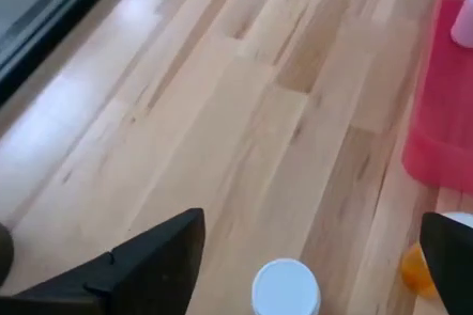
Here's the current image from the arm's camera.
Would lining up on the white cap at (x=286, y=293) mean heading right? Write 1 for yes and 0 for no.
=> 0
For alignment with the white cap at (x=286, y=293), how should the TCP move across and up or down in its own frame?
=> left by 1.1 cm, down by 6.9 cm
